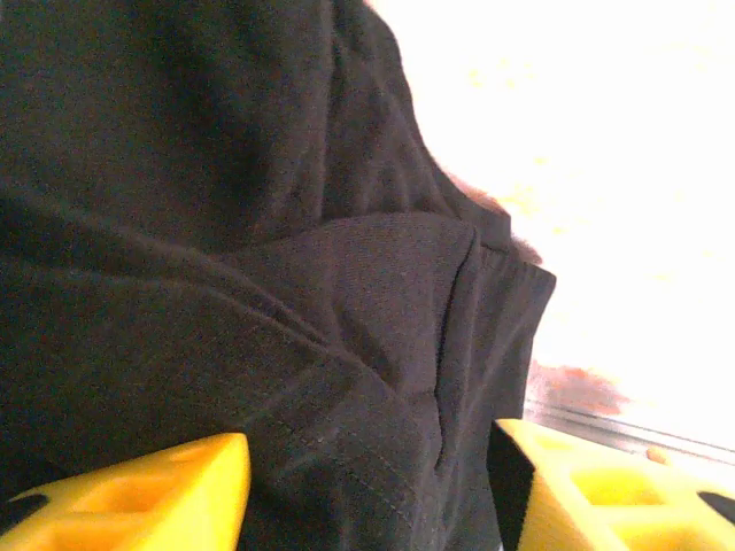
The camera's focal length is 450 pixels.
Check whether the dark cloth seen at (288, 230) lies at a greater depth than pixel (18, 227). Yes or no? Yes
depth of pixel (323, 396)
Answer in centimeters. 9.5 cm
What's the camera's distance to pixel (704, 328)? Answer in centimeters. 26.2 cm
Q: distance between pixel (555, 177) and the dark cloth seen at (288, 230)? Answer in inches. 4.9 in
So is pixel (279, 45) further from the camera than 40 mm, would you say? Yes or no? Yes
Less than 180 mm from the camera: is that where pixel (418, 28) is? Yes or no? Yes
